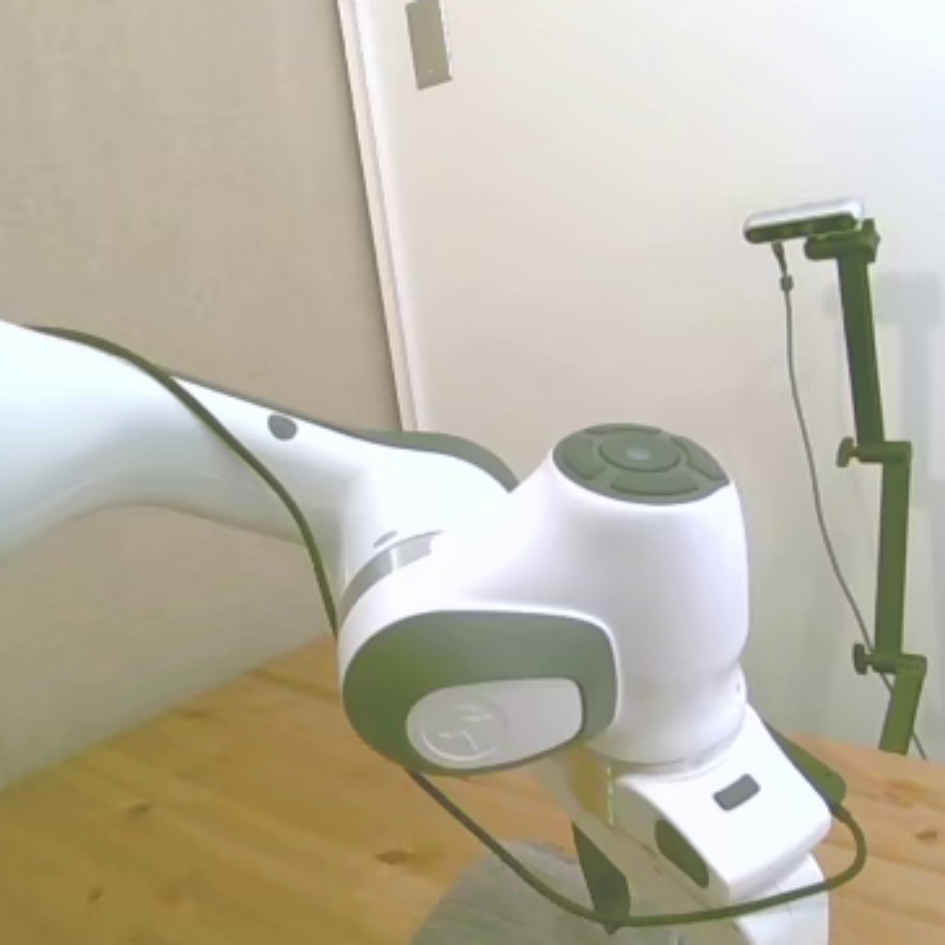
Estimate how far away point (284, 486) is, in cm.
47.3
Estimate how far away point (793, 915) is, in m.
0.435
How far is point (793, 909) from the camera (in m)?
0.435
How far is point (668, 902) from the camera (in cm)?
50.4
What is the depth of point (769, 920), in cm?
43.1
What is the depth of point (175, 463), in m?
0.448
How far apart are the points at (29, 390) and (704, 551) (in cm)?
25.0
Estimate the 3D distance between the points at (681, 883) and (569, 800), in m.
0.094
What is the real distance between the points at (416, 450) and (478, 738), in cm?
15.2
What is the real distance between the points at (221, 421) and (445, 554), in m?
0.122
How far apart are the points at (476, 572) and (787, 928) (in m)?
0.206
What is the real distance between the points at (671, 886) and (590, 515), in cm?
21.6
